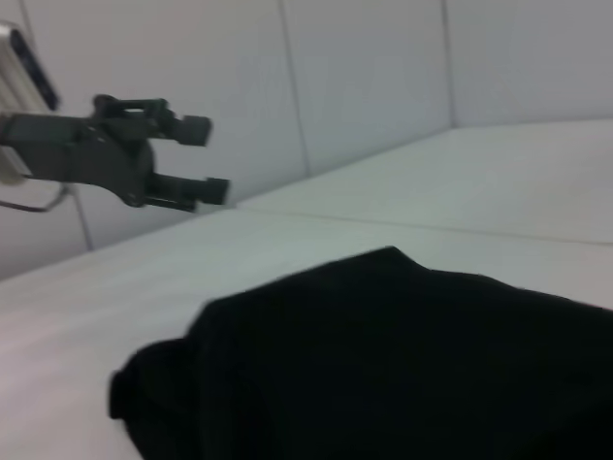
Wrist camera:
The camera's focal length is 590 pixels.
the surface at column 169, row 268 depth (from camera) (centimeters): 65.1
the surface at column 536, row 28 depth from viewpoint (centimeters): 106.9
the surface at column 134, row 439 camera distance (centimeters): 32.6
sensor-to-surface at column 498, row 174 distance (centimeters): 80.2
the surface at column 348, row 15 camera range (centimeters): 104.8
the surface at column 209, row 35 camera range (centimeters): 88.9
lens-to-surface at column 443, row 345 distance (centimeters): 35.0
